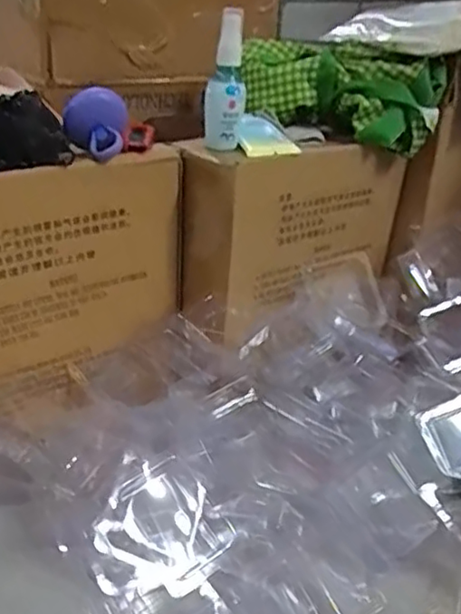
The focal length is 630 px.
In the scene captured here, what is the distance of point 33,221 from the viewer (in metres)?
0.551

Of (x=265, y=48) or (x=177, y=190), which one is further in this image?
(x=265, y=48)

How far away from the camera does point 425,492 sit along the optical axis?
0.571 m

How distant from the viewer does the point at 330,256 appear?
772 millimetres

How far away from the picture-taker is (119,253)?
2.067 ft

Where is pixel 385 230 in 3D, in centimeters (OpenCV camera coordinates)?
(19.2, -9.2, 83.3)

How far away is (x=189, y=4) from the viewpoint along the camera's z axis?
0.835 m

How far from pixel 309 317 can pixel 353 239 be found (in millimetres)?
115

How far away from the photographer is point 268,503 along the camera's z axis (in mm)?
523

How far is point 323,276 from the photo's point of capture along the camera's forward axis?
77.8 cm

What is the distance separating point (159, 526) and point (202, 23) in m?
0.645

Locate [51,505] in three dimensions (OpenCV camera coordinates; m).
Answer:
(-0.156, 0.172, 0.518)

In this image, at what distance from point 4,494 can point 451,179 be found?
2.008 feet

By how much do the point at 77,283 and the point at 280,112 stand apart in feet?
1.042

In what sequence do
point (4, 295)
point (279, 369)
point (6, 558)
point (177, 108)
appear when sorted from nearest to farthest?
point (6, 558) < point (4, 295) < point (279, 369) < point (177, 108)

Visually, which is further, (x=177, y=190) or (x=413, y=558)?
(x=177, y=190)

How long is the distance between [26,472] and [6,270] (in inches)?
7.12

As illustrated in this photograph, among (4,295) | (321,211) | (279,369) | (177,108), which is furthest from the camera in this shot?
(177,108)

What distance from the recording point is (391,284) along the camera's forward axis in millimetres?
737

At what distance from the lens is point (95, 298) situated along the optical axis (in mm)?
628

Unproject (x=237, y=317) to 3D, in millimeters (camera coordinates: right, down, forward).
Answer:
(7, 12, 676)

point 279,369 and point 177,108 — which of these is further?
point 177,108

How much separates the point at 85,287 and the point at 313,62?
0.357m
